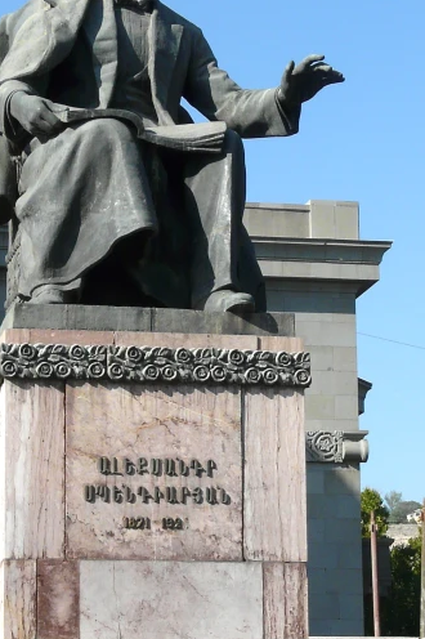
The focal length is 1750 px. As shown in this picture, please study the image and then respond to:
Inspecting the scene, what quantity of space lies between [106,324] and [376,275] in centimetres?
2356

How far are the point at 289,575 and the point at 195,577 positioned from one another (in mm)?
606

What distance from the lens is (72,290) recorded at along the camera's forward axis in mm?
11322

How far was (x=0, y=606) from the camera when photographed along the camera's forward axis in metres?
10.4

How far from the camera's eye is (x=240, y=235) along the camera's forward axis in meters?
11.9

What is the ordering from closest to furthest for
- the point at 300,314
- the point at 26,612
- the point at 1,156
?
the point at 26,612, the point at 1,156, the point at 300,314

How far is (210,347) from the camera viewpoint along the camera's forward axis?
11.1 metres

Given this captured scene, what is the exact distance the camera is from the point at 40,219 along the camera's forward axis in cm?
1152

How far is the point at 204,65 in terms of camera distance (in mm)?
13053

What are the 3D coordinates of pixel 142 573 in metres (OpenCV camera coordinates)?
(-0.43, 1.55, 10.67)

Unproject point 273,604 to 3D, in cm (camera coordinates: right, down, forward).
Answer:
(38, 176, 1081)

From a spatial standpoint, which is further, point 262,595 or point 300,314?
point 300,314

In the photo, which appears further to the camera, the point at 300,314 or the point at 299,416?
the point at 300,314

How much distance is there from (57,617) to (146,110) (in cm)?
389

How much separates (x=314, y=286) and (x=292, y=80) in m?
21.9

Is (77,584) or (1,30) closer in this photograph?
(77,584)

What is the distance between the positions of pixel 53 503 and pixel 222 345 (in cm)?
149

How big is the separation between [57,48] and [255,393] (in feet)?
9.42

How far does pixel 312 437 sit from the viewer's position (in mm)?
33740

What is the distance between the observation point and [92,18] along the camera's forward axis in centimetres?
1249

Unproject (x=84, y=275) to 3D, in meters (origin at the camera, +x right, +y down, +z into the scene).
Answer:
(-0.84, -0.29, 11.42)

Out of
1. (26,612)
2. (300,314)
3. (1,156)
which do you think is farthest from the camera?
(300,314)

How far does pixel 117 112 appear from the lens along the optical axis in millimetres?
11595
